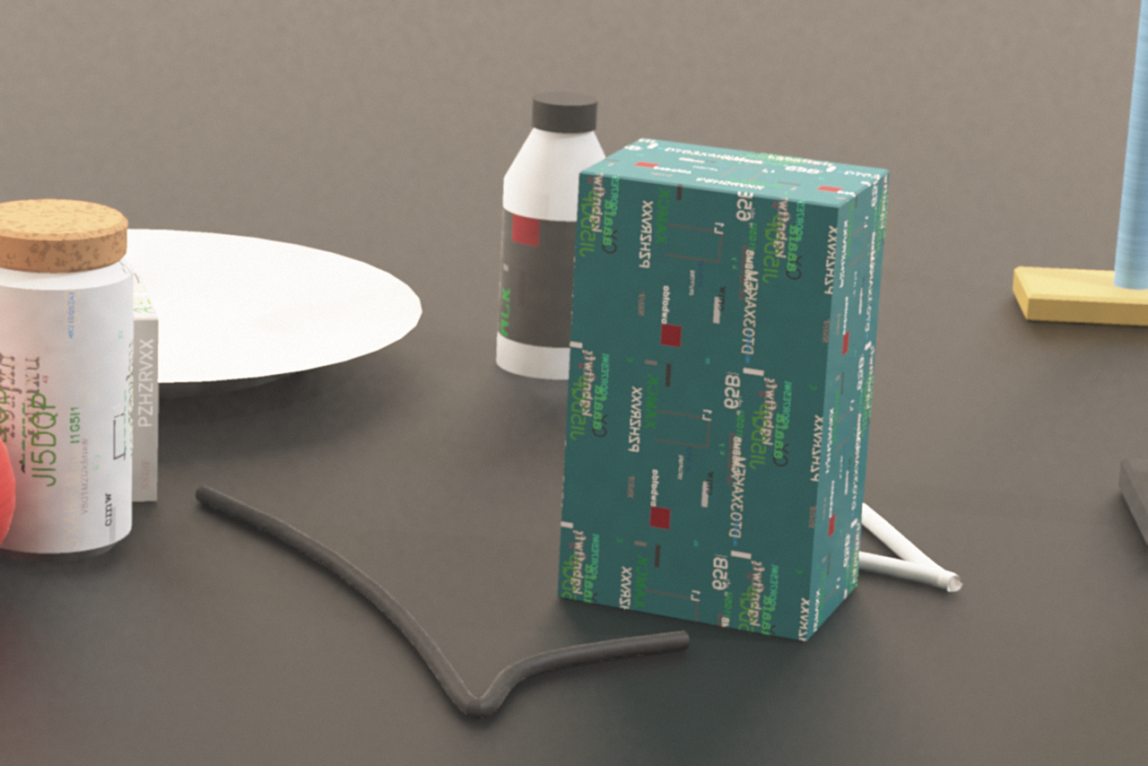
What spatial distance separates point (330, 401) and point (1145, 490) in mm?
362

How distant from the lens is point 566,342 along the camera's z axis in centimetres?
147.2

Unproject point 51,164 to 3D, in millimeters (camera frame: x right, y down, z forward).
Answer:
(-299, -125, 1841)

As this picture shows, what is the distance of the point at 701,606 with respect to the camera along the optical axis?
1.18m

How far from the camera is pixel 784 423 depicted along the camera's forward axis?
115.0 cm

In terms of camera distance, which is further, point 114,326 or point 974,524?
point 974,524

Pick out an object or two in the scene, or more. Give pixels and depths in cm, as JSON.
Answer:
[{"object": "jar", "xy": [66, 377], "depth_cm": 118.5}, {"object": "box", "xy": [720, 385], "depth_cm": 115.5}]

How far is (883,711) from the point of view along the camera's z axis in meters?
1.11

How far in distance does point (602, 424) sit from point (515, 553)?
0.09 meters

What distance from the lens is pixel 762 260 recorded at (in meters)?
1.14

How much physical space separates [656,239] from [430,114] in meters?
0.89

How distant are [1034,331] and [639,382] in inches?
18.85

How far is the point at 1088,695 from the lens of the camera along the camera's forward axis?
113.4cm

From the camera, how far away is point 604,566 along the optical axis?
119.0 cm

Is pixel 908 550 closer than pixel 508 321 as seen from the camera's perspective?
Yes

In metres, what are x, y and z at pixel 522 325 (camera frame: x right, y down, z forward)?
(-0.024, -0.027, 1.474)

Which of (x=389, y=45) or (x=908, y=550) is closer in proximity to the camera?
(x=908, y=550)

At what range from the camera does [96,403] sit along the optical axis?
1194 mm
